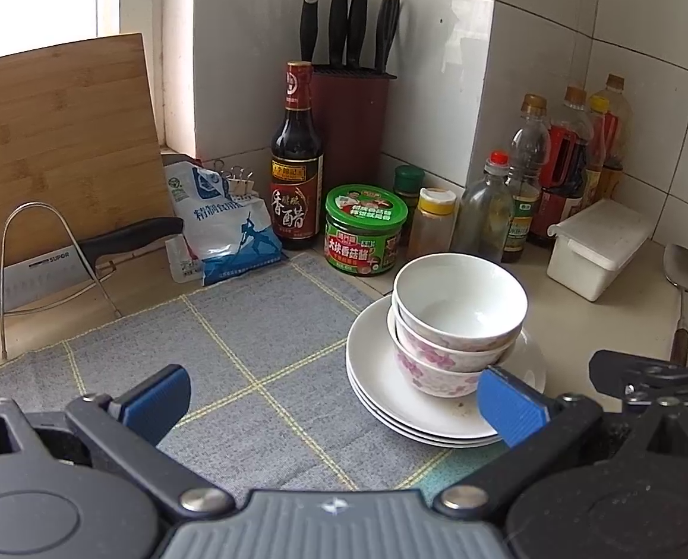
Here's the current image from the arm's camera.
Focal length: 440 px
Checking the surface at (230, 466) against the surface at (458, 109), the farther from the camera turns out to be the surface at (458, 109).
In camera coordinates, the surface at (105, 266) has a depth of 446 mm.
In this image, the depth of the surface at (372, 234) is roughly 522 mm.
